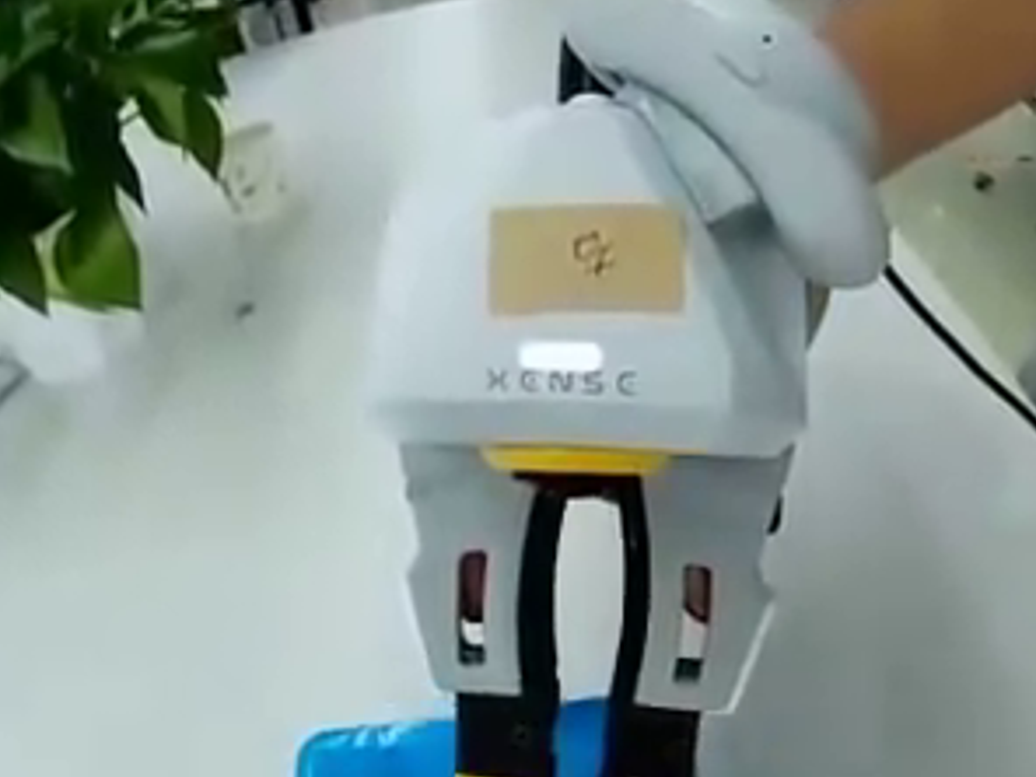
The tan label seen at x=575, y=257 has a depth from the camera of 9.2 centimeters.
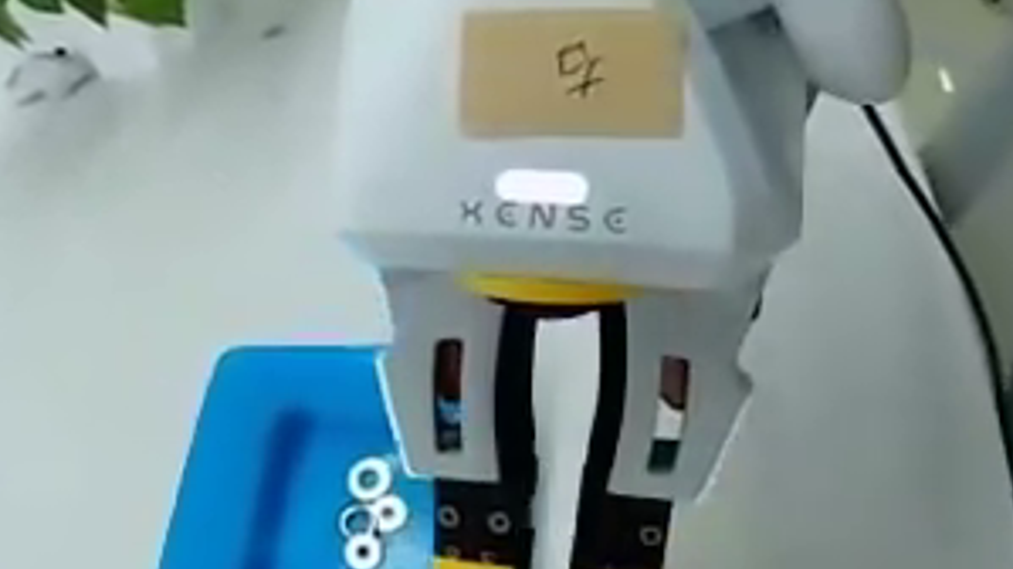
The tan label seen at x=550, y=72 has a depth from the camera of 7.9 centimeters.
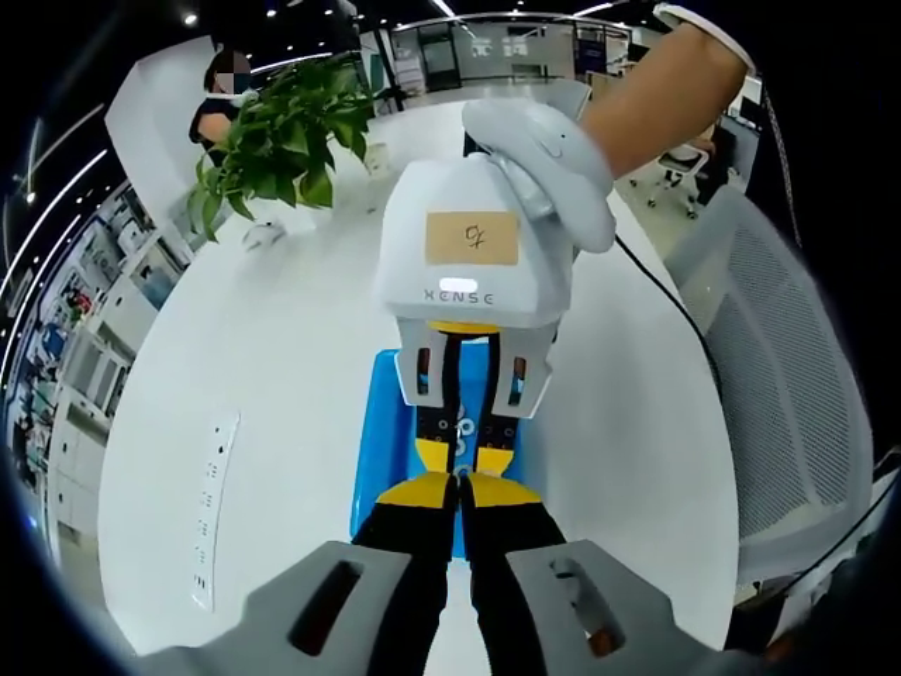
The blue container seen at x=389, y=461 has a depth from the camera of 24.5 centimeters.
